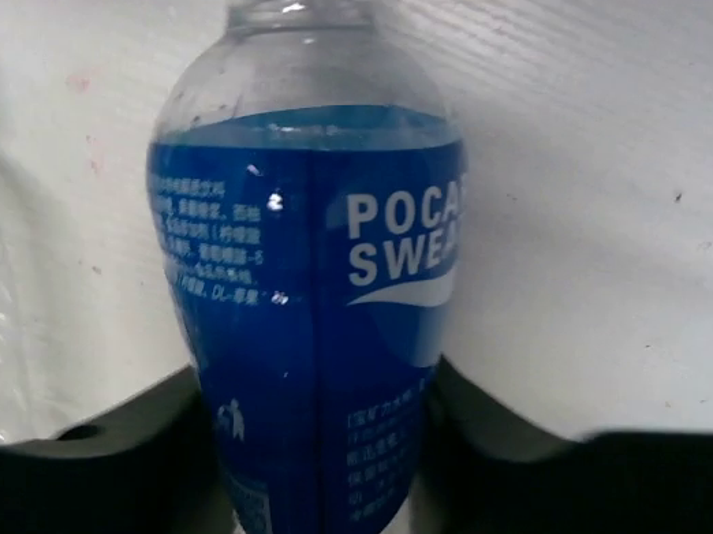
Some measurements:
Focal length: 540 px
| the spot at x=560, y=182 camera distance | 0.138 metres |
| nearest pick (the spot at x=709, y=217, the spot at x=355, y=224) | The spot at x=355, y=224 |
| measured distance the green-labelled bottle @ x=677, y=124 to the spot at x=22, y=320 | Not found |
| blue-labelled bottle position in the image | x=313, y=310 |
